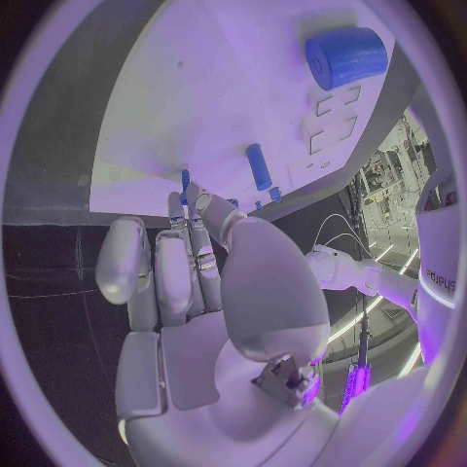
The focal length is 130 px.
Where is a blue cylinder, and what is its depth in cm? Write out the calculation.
Location: (258, 165)
Opposite edges: (252, 144), (265, 189)
Size in the image = √((265 - 252)² + (189 - 144)²) = 47 px
True size ≈ 4.2 cm
Depth = focal length · true size / size in the image = 130 · 4.2 / 47 = 11.6 cm
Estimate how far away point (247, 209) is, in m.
0.38
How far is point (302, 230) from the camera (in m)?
0.70
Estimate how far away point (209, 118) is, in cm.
9.5
